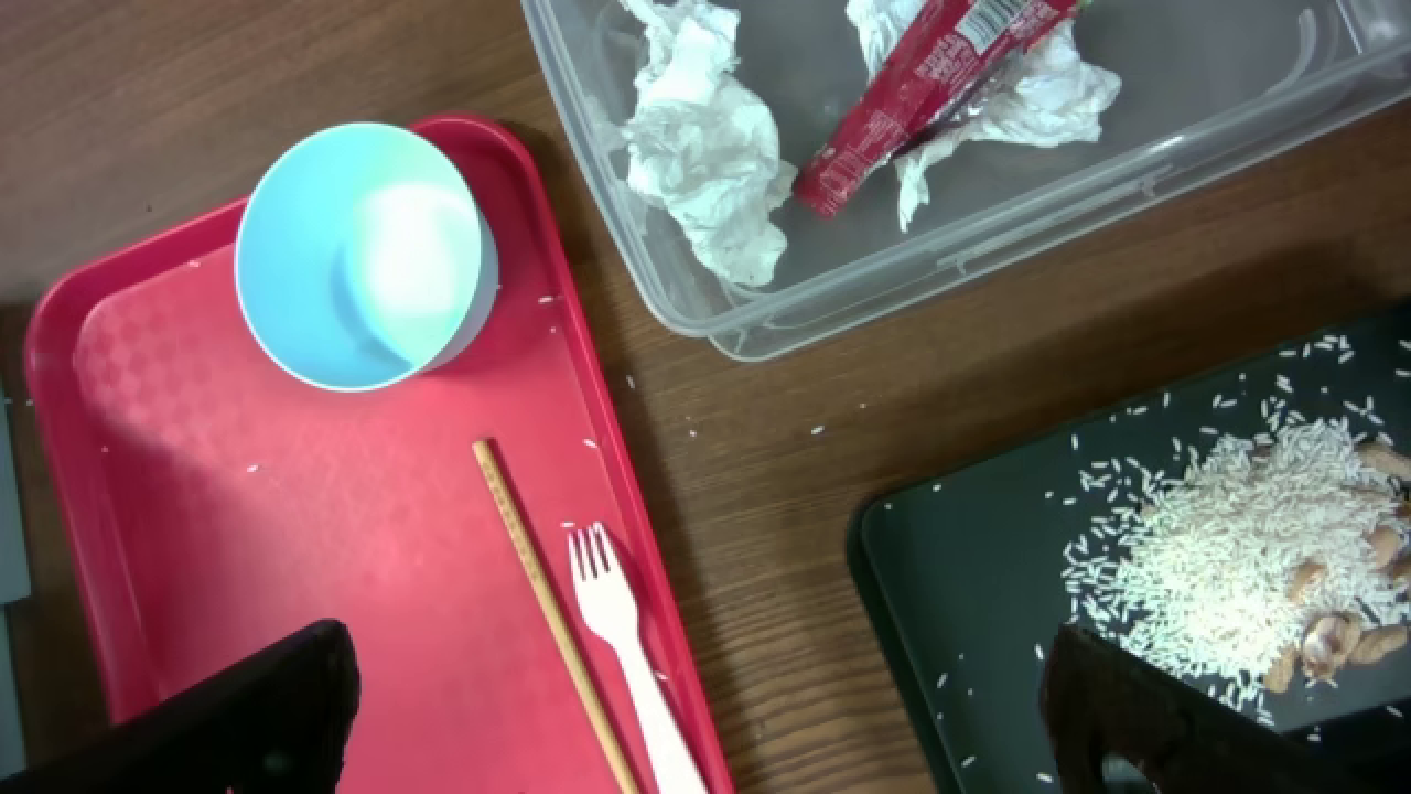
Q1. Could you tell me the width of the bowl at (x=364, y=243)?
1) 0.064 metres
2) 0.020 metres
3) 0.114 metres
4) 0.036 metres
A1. 3

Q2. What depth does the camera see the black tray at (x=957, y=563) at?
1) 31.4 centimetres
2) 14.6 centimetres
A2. 1

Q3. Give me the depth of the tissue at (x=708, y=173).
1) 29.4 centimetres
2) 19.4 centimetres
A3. 1

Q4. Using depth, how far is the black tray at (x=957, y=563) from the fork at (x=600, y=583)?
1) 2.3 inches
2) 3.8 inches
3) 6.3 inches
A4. 3

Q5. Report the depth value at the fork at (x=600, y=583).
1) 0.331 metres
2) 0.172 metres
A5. 1

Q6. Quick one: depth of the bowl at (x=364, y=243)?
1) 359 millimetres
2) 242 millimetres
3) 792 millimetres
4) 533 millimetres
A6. 1

